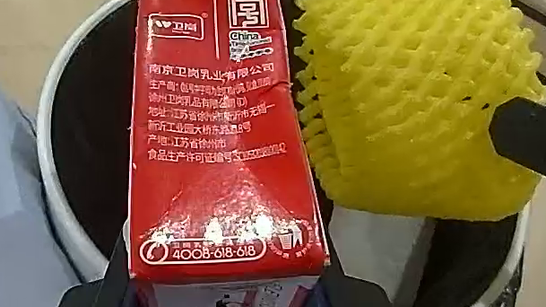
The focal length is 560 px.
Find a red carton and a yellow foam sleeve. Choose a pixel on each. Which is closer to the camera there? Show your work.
Red carton: pixel (227, 233), depth ≈ 8.1 cm
Yellow foam sleeve: pixel (411, 63), depth ≈ 14.4 cm
Comparison: 8.1 < 14.4
Closer: red carton
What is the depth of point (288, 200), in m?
0.086
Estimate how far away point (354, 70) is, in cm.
14.9
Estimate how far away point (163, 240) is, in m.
0.080
